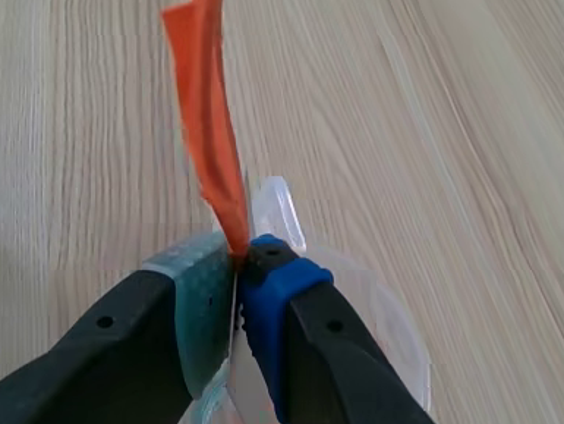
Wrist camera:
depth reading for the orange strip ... 0.106m.
